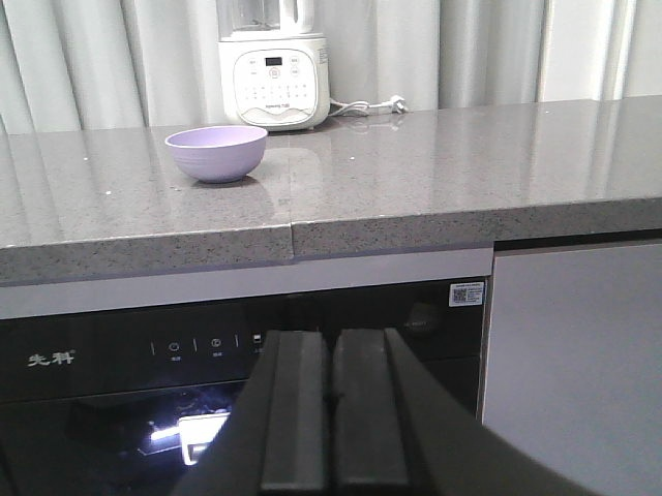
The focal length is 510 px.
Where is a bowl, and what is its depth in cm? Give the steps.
Location: (217, 154)
Edge pixels: (173, 157), (263, 151)
Apparent size = √((263 - 173)² + (157 - 151)²) = 90 px
Physical size ≈ 11.5 cm
Distance from the camera = focal length · physical size / apparent size = 510 · 11.5 / 90 = 65.2 cm
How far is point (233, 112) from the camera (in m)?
0.955
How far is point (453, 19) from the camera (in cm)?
111.1
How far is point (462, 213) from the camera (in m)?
0.549
